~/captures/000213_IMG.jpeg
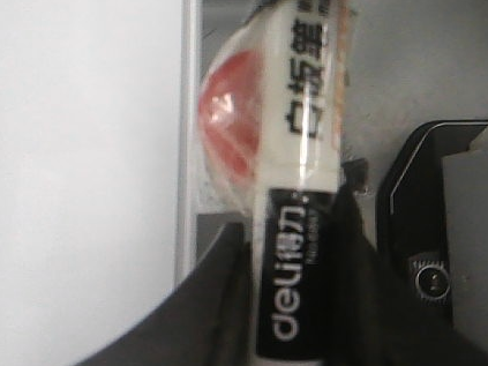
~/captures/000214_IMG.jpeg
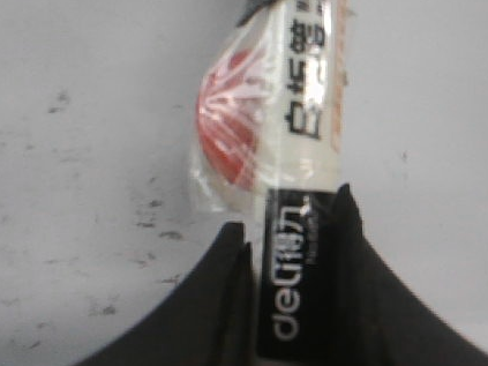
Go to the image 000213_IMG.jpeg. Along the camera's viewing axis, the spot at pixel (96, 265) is 30.1 cm out.
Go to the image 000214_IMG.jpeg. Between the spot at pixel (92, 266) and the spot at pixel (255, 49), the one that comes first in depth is the spot at pixel (255, 49).
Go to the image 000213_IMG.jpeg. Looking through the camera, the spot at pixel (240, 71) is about 10.9 cm away.
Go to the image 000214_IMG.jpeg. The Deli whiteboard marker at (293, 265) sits 10.4 cm from the camera.
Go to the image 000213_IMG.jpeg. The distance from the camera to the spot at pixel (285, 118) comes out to 10.0 cm.
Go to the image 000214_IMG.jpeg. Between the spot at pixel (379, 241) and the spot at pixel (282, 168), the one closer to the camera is the spot at pixel (282, 168).
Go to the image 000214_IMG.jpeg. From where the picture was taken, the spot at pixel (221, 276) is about 9.1 cm away.
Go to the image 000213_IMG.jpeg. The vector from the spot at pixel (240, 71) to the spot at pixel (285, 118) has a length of 1.5 cm.
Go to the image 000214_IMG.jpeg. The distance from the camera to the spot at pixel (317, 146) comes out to 10.6 cm.
